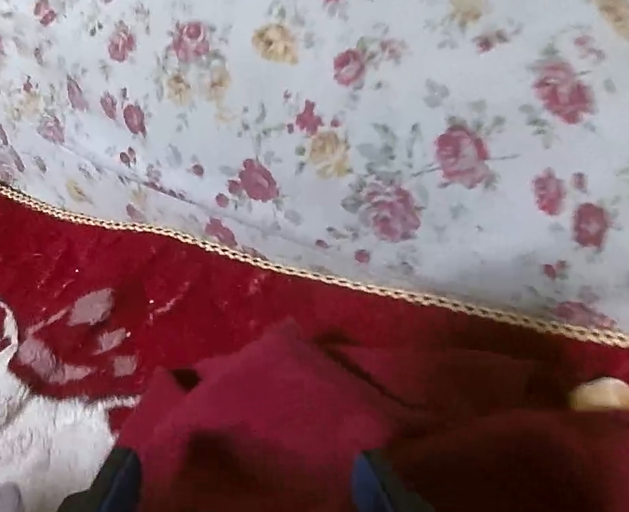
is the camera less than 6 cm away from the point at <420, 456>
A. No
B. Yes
A

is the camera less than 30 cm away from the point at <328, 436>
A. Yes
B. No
A

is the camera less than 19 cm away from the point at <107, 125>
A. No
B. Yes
A

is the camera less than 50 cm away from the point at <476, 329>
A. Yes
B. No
A

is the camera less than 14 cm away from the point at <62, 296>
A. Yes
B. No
B

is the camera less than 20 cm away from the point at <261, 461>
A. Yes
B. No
A

